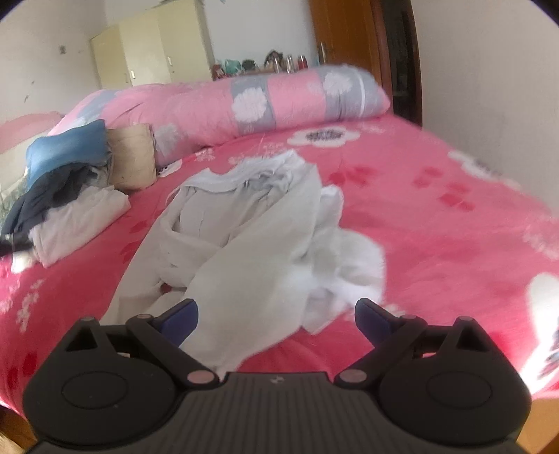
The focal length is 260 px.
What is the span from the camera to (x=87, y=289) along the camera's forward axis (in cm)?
36.7

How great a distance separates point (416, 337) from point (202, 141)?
0.88 metres

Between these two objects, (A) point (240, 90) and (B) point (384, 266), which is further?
(A) point (240, 90)

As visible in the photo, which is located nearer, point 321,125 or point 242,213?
point 242,213

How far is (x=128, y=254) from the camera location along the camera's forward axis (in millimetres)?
437

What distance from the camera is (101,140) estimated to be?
23.03 inches

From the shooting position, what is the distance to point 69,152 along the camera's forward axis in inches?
20.15

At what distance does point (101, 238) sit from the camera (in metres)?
0.52

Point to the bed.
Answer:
(436, 223)

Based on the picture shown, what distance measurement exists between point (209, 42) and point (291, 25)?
792 millimetres

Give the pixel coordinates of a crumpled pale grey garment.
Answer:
[244,223]

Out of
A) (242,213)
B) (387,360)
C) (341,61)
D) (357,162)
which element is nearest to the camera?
(387,360)

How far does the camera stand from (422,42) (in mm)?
1259

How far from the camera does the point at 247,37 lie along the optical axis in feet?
6.29

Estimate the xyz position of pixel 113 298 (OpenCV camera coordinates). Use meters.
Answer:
(-0.245, 0.088, 0.326)

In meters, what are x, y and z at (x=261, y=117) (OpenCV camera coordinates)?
(-0.055, -0.411, 0.812)

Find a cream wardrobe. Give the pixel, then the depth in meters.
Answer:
(150, 45), 1.553 meters

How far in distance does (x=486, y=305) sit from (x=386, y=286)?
0.407 ft

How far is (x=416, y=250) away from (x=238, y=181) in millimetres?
400

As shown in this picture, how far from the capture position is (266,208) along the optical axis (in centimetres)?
45.8

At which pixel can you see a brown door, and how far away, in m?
(345, 38), 1.779 m
